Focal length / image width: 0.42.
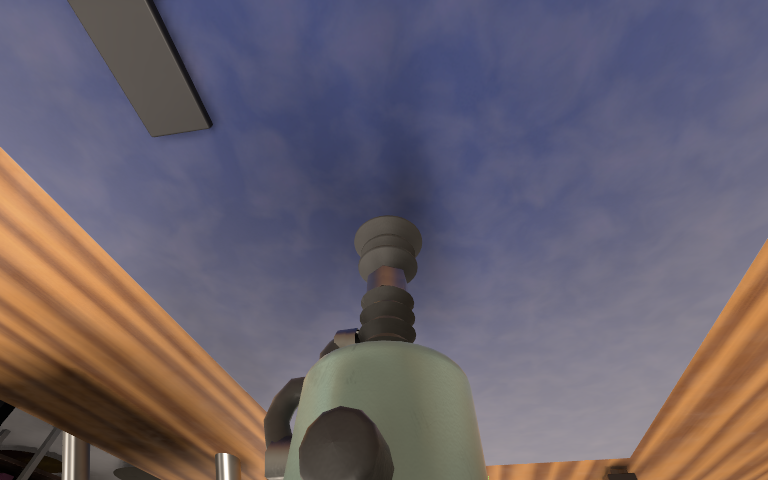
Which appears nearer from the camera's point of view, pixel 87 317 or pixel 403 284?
pixel 403 284

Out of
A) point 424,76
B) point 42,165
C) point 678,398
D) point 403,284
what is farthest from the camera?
point 678,398

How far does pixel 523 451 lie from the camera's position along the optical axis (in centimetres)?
68.2

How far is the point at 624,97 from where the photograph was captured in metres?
0.246

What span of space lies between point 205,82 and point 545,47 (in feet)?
0.780

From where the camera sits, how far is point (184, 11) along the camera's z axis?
0.217 m

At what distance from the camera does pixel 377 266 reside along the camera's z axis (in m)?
0.110

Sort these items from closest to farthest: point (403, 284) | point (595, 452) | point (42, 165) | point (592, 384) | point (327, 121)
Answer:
point (403, 284) < point (327, 121) < point (42, 165) < point (592, 384) < point (595, 452)

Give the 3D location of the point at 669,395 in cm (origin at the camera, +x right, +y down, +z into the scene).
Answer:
(46.5, 25.3, 55.3)

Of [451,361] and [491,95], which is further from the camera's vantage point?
[491,95]

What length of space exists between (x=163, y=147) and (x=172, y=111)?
0.135 feet

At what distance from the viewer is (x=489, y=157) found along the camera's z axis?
0.278 m

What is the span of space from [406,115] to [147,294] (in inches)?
15.06

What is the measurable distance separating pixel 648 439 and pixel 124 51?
970mm

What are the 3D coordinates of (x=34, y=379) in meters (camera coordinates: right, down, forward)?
(-0.577, 0.230, 0.560)

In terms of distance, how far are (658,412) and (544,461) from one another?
0.820 feet

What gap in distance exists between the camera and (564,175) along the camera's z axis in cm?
28.7

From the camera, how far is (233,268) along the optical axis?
1.199ft

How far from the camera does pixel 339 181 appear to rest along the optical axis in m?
0.295

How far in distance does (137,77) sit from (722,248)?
0.528 meters

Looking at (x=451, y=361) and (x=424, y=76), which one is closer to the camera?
(x=451, y=361)

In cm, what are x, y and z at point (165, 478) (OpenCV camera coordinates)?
(-57.1, 62.3, 88.6)

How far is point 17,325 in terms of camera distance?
1.522 feet
